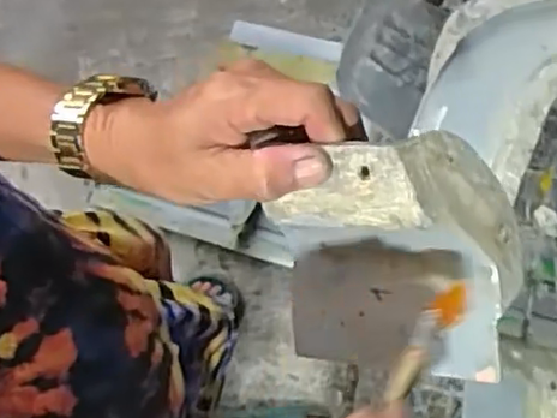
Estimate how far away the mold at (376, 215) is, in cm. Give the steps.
Endpoints: (262, 210), (513, 210)
True size ~ 11.8 cm
Apparent size = 513 - 262 = 251 px
Focal length ~ 760 px
Distance = focal length * true size / apparent size = 760 * 11.8 / 251 = 35.7 cm
